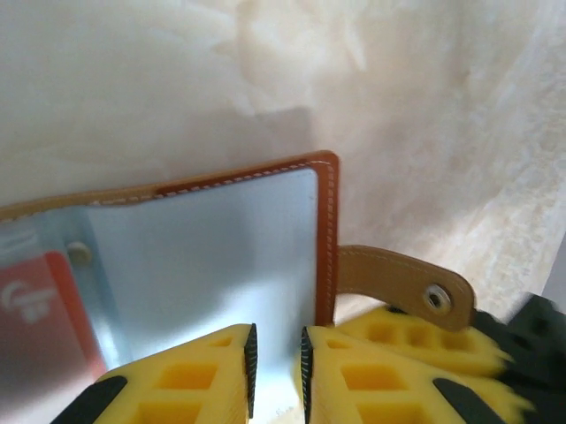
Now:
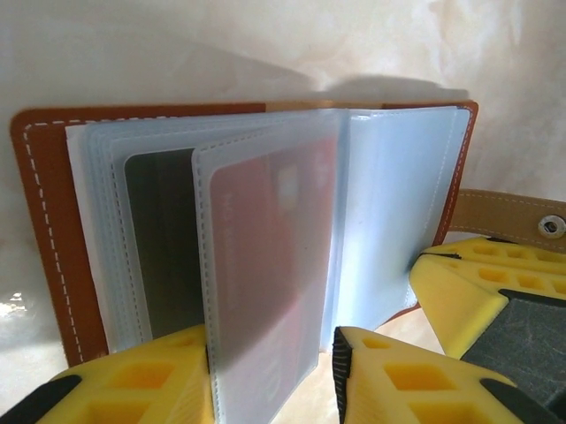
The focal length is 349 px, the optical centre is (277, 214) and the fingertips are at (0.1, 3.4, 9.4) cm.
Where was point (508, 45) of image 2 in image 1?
[350, 73]
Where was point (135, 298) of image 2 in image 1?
out of view
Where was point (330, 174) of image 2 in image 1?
[61, 296]
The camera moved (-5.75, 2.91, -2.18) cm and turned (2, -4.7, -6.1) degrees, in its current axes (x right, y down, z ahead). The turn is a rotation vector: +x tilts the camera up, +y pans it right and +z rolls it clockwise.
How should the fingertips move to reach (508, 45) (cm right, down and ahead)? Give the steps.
Match in image 1: (350, 73)
Lens distortion: small
Corrected for the turn = (350, 73) rotated by (-2, 4.7, 6.1) degrees = (393, 94)
Parallax in x = 393 - 508 = -115 px
Pixels from centre = 393 - 277 = 116 px
Depth = (focal length * move right - pixels from centre * move ahead) / parallax = (349 * (-5.75) - 116 * (-2.18)) / (-115) = (-2006.75 - (-252.88)) / (-115) = -1753.87 / (-115) = 15.3 cm
Right of the camera ≈ 10.3 cm
Down from the camera ≈ -7.5 cm
From the fingertips = (right, down, depth) - fingertips = (10.3, -7.5, 15.3) - (0.1, 3.4, 9.4) = (10.2, -10.9, 5.9) cm
Would closing now pinch that exact spot? no
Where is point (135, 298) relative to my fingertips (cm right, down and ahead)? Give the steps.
Match in image 1: out of view, so can't triangulate
Depth ≈ 8.4 cm
Right of the camera = (x - centre x) * depth / focal length = (135 - 277) * 8.4 / 349 = -3.4 cm
Down from the camera = (y - centre y) * depth / focal length = (298 - 214) * 8.4 / 349 = 2.0 cm
From the fingertips = (right, down, depth) - fingertips = (-3.4, 2.0, 8.4) - (0.1, 3.4, 9.4) = (-3.5, -1.4, -1.0) cm
Would closing now pinch that exact spot? maybe
